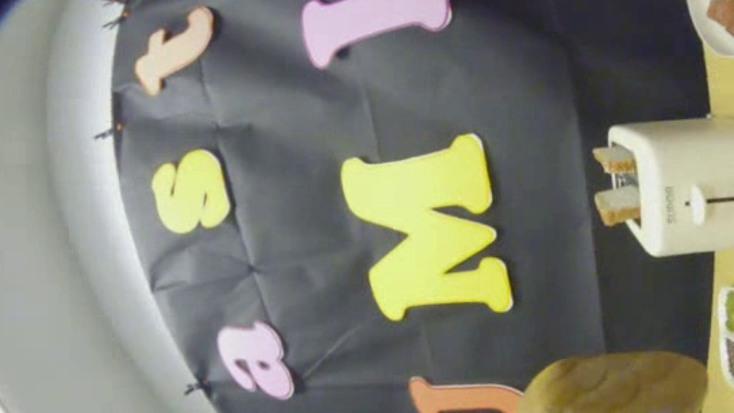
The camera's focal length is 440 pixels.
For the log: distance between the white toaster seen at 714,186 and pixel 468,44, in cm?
50.2 cm.
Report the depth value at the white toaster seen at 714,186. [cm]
27.9 cm.
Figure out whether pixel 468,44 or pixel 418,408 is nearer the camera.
Pixel 468,44.
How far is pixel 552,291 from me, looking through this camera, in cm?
71.3 cm.
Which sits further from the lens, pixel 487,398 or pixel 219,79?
Pixel 219,79.
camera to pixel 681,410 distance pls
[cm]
6.1 cm.
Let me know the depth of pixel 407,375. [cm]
89.0 cm.
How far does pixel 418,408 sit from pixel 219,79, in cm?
97.0 cm.
